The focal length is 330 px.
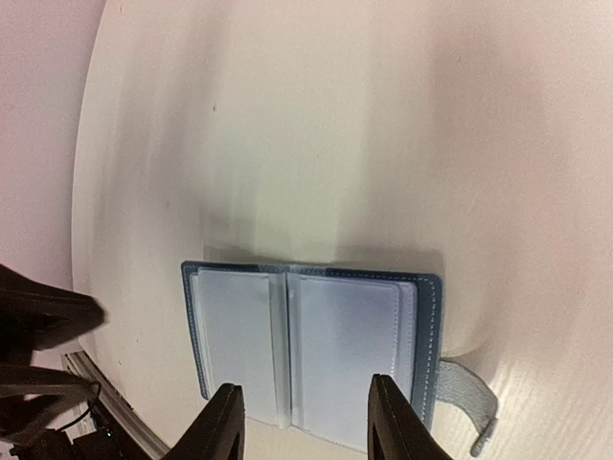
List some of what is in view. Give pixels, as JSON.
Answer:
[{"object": "clear sleeves", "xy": [345, 356]}]

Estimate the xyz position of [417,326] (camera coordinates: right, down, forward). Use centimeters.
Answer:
(5.1, 4.2, 13.4)

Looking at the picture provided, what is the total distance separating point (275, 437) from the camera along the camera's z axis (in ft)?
0.642

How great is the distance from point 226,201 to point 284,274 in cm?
6.7

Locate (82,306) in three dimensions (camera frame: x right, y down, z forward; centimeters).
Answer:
(-9.5, 3.3, 12.0)

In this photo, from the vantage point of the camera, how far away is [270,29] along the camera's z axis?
7.21 inches

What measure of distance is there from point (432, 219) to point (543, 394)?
96mm

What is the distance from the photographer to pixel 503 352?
0.117 meters

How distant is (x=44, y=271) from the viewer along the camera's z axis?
1.309 ft

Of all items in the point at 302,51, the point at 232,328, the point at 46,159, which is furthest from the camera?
the point at 46,159

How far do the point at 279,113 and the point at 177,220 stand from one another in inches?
4.68

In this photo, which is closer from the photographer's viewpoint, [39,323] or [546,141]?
[546,141]

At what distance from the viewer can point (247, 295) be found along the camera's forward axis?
0.627ft

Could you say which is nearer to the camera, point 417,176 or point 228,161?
point 417,176

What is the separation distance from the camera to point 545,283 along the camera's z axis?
0.107 m

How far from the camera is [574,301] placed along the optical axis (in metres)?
0.099

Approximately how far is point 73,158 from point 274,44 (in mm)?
410

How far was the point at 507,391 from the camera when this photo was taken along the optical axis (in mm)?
115
